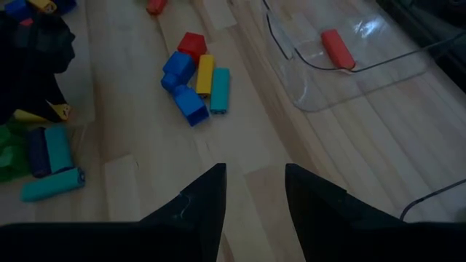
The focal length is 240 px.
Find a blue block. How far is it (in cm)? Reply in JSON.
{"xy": [190, 102], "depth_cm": 32.8}
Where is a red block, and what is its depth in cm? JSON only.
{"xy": [193, 46], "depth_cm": 37.4}
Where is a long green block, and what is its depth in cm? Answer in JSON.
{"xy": [57, 184], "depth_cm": 31.0}
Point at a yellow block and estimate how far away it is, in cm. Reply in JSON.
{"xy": [206, 62], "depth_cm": 37.7}
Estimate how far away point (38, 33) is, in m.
0.299
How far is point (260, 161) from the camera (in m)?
0.317
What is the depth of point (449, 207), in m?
0.275
